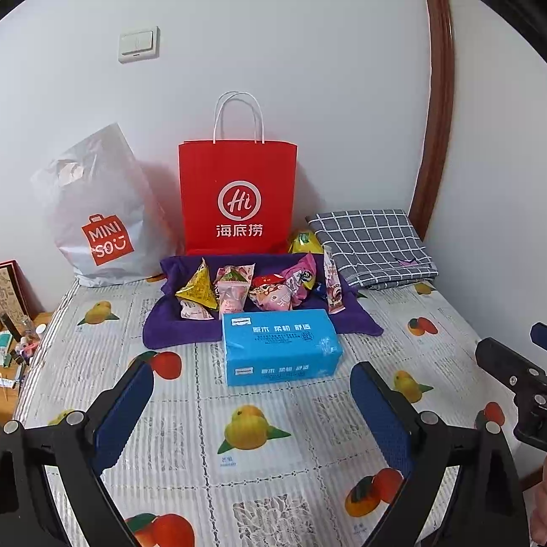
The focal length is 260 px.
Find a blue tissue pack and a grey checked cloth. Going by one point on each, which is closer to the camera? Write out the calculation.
Blue tissue pack: at (269, 346), depth: about 31.5 cm
Grey checked cloth: at (376, 248), depth: about 59.4 cm
Compare the depths: 31.5 < 59.4
Answer: blue tissue pack
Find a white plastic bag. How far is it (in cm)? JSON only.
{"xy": [105, 219], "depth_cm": 40.8}
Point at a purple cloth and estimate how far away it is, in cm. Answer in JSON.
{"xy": [166, 329], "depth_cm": 36.9}
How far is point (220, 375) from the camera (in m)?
0.344
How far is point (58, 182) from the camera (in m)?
0.330
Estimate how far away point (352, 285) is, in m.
0.499
